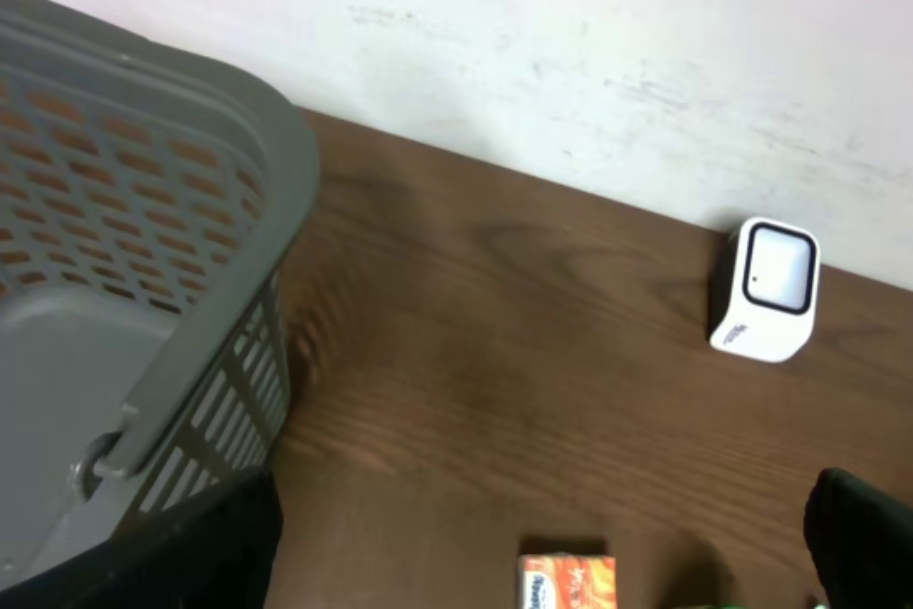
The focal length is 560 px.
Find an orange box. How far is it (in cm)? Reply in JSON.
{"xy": [566, 582], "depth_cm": 40.4}
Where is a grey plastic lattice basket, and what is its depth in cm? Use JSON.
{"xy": [153, 158], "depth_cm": 29.1}
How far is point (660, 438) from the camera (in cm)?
51.0
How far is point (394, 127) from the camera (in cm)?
61.7
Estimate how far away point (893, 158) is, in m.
0.53
